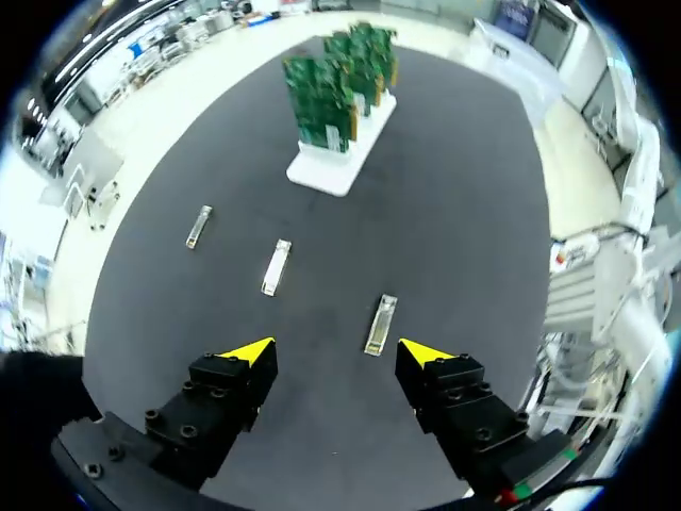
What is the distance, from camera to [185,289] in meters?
0.22

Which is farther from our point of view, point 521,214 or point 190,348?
point 521,214

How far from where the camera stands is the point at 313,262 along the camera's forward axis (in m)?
0.23

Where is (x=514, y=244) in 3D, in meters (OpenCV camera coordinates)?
(0.221, -0.019, 0.227)

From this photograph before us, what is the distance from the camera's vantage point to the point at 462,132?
0.29 meters

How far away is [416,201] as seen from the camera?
247mm

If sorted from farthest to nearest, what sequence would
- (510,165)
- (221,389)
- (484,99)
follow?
(484,99) > (510,165) > (221,389)

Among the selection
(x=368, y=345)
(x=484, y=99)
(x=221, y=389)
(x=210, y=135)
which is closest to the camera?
(x=221, y=389)

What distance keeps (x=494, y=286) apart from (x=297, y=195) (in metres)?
0.25

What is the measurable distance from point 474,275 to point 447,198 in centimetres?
9.9

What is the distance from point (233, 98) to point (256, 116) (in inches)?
5.08

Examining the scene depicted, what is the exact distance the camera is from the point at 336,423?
0.18 meters

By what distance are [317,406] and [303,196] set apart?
229 mm

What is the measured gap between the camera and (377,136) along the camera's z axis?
0.28m

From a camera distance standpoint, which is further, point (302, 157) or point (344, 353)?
point (302, 157)

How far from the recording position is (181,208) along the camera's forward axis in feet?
0.85

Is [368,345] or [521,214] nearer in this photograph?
[368,345]

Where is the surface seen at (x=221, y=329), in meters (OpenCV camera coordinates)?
(-0.130, 0.076, 0.208)

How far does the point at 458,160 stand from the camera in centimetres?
26.9

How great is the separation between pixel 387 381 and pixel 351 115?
25.0cm

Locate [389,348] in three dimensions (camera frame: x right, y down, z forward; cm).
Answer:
(4.5, 8.6, 20.0)

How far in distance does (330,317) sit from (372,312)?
0.04 m

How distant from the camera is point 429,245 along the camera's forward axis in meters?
0.23
